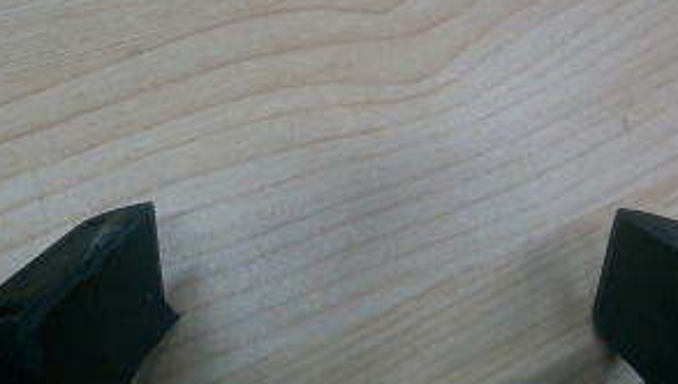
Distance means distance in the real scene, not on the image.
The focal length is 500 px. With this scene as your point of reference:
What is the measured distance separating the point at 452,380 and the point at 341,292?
2.7 cm

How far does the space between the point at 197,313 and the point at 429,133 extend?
66 millimetres

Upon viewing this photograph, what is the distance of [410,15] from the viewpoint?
0.138 meters

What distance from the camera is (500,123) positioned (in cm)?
12.1

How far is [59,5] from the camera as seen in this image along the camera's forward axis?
0.457 ft

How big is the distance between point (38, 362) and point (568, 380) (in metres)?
0.088

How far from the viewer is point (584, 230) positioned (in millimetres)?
108

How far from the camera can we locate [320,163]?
0.115 meters

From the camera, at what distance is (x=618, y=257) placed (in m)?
0.079

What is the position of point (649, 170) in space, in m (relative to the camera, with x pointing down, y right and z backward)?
(-0.005, 0.071, -0.115)

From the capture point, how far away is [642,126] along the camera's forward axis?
12.1cm

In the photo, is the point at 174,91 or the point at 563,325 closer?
the point at 563,325

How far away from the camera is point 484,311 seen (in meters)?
0.099

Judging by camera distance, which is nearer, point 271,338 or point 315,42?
point 271,338

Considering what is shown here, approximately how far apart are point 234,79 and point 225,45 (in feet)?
0.040

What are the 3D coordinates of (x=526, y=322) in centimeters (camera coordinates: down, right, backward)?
(2.6, 3.7, -9.8)

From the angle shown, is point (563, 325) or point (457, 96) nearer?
point (563, 325)

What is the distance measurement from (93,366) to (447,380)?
61 millimetres

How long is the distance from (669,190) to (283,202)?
8.6 cm

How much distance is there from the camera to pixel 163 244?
106 mm

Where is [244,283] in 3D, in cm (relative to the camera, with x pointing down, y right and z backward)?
(1.9, -1.9, -10.2)
